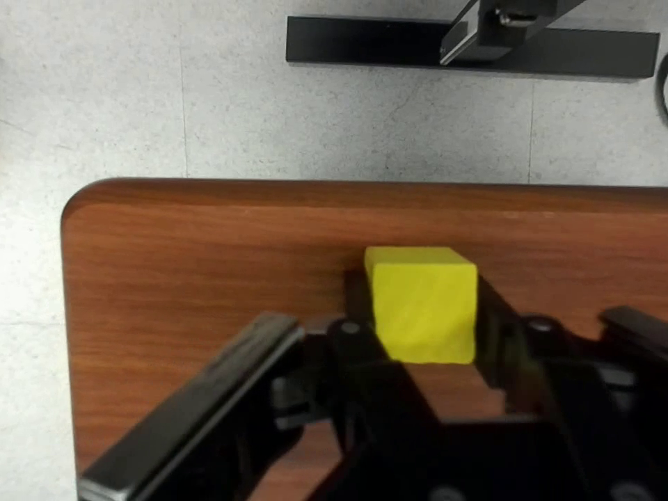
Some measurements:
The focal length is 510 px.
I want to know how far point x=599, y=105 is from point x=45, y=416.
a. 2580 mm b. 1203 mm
b. 1203 mm
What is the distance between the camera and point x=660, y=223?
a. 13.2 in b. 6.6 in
b. 6.6 in
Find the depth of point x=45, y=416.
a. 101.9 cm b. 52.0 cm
a. 101.9 cm
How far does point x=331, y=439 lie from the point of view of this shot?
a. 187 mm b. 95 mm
a. 187 mm
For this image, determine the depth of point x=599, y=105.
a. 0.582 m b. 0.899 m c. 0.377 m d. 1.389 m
b. 0.899 m
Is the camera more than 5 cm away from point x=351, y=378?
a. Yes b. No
a. Yes
